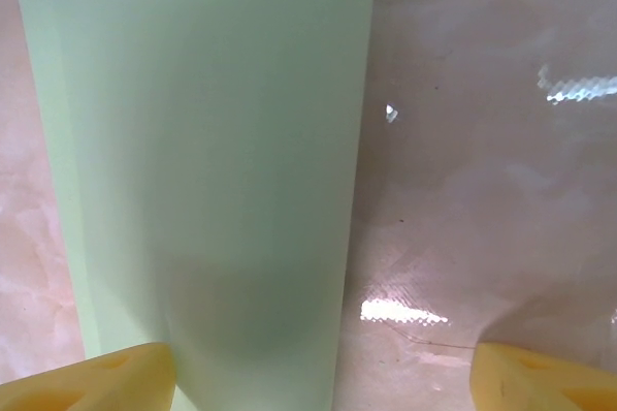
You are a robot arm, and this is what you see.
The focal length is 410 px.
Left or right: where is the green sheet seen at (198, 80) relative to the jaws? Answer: left
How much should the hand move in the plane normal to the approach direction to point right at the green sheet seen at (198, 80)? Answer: left: 2.4 cm, up: 6.1 cm
